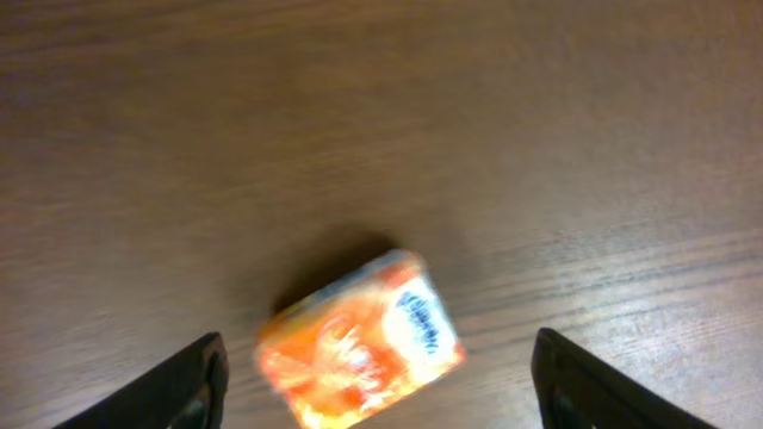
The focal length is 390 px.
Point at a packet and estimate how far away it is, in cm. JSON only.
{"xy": [361, 343], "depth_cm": 15.2}
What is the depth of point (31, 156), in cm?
15.6
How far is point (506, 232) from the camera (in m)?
0.188
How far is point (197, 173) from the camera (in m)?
0.165
